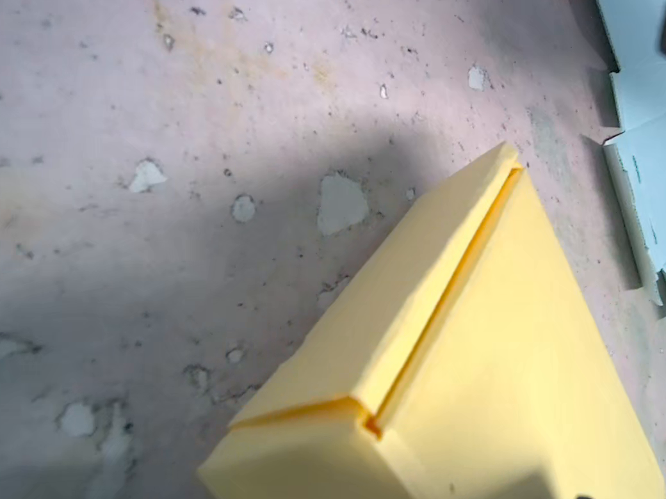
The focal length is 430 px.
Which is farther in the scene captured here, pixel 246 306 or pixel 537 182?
pixel 537 182

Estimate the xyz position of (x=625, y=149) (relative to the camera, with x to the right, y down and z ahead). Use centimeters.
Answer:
(20.9, -6.7, 27.7)

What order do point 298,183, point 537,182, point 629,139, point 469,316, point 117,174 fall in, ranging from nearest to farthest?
point 469,316 < point 117,174 < point 298,183 < point 537,182 < point 629,139

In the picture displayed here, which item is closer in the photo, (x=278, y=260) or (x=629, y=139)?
(x=278, y=260)

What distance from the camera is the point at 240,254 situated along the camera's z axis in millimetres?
122

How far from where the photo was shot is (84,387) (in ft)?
0.329

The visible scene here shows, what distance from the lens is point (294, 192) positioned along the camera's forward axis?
0.439 ft

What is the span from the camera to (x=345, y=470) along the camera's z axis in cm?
6.7

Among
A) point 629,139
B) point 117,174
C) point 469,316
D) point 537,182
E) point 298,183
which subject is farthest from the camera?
point 629,139

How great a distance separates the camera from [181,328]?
0.366 feet

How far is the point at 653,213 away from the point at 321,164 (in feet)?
0.971

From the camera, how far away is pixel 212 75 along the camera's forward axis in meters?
0.127

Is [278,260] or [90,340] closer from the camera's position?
[90,340]

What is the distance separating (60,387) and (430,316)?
76 mm

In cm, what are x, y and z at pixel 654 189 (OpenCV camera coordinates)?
(25.6, -4.5, 30.4)

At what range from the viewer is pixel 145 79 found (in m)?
0.118

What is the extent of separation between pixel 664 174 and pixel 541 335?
1.062 feet

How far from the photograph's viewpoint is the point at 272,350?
122mm

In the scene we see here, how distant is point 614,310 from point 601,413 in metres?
0.150

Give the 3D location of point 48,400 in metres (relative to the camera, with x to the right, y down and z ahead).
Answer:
(-0.055, 0.028, 0.097)

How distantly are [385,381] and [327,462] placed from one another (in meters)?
0.015

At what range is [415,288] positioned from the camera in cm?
8.5
